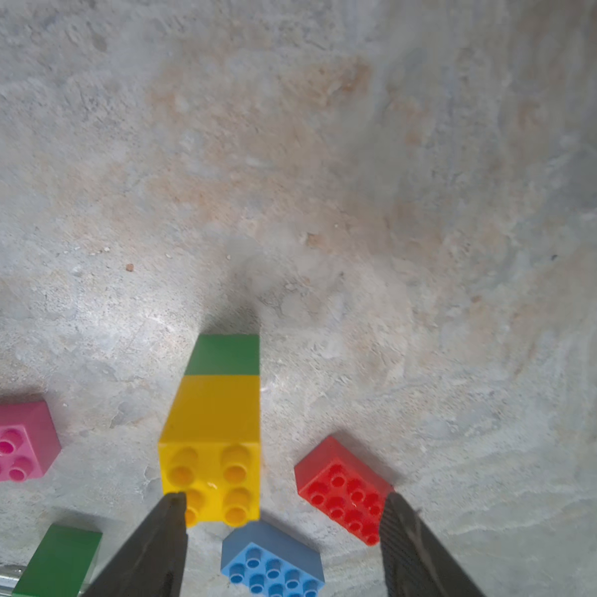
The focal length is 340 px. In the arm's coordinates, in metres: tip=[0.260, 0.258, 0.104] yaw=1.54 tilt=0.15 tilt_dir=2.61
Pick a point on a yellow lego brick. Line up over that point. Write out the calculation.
Yellow lego brick: pixel (210, 444)
Where the gripper would land: (271, 355)
Offset right in the image ≈ -0.021 m
Offset up in the image ≈ 0.009 m (measured in the arm's xy plane; from this camera angle, the point appears below the landing spot)
Image right, in the arm's axes = (cos(yaw), sin(yaw)) = (cos(1.54), sin(1.54)) = (0.031, 1.000)
Image up, in the arm's axes = (-sin(yaw), cos(yaw)) = (-1.000, 0.031)
Move = offset right × image right + offset up × image up = -0.021 × (0.031, 1.000) + 0.009 × (-1.000, 0.031) = (-0.010, -0.021) m
Target = tip + move = (0.260, 0.258) + (-0.010, -0.021) = (0.250, 0.237) m
Length of the move = √((-0.010)² + (-0.021)²) = 0.023 m
Lined up to begin with (within 0.02 m)? 0.023 ≥ 0.02, so no
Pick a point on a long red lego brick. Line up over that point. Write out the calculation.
Long red lego brick: pixel (339, 483)
Where the gripper would land: (271, 355)
Offset right in the image ≈ 0.038 m
Offset up in the image ≈ -0.067 m
Image right, in the arm's axes = (cos(yaw), sin(yaw)) = (cos(1.54), sin(1.54)) = (0.031, 1.000)
Image up, in the arm's axes = (-sin(yaw), cos(yaw)) = (-1.000, 0.031)
Move = offset right × image right + offset up × image up = 0.038 × (0.031, 1.000) + (-0.067) × (-1.000, 0.031) = (0.068, 0.036) m
Target = tip + move = (0.260, 0.258) + (0.068, 0.036) = (0.328, 0.294) m
Length of the move = √(0.068² + 0.036²) = 0.077 m
Lined up to begin with (within 0.02 m)? 0.077 ≥ 0.02, so no
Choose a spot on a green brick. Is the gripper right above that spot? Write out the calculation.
Green brick: pixel (53, 577)
Where the gripper would land: (271, 355)
Offset right in the image ≈ -0.124 m
Offset up in the image ≈ -0.113 m
Image right, in the arm's axes = (cos(yaw), sin(yaw)) = (cos(1.54), sin(1.54)) = (0.031, 1.000)
Image up, in the arm's axes = (-sin(yaw), cos(yaw)) = (-1.000, 0.031)
Move = offset right × image right + offset up × image up = -0.124 × (0.031, 1.000) + (-0.113) × (-1.000, 0.031) = (0.109, -0.128) m
Target = tip + move = (0.260, 0.258) + (0.109, -0.128) = (0.369, 0.130) m
Length of the move = √(0.109² + (-0.128)²) = 0.168 m
Lined up (within 0.02 m)? 0.168 ≥ 0.02, so no
